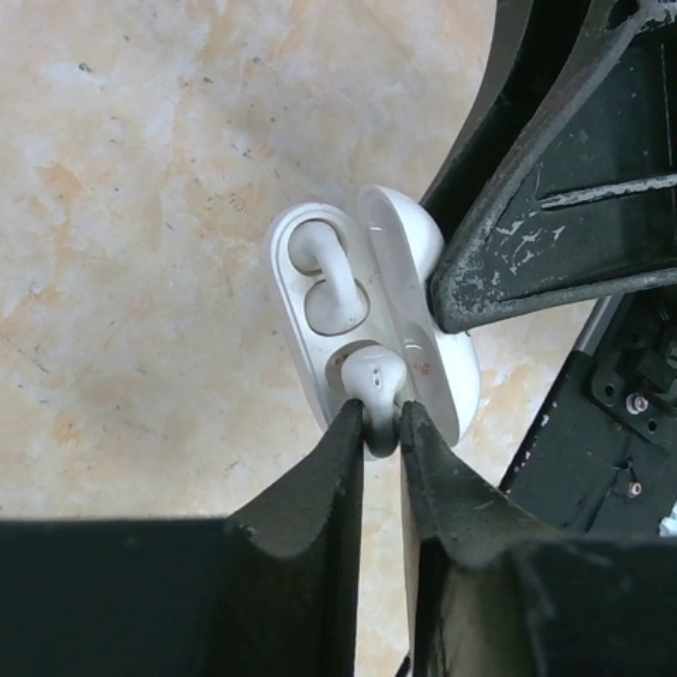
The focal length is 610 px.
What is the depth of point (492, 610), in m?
0.04
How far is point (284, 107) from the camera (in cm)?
32.3
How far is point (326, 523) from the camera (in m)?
0.08
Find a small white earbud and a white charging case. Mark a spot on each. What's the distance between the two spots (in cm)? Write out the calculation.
Small white earbud: at (375, 367), depth ≈ 14.6 cm
White charging case: at (392, 240), depth ≈ 13.6 cm
Offset in the image plane ≈ 2.9 cm
Depth offset = 14.6 - 13.6 = 1.0 cm
Distance = √(offset in the image plane² + depth offset²) = √(2.9² + 1.0²) = 3.1 cm
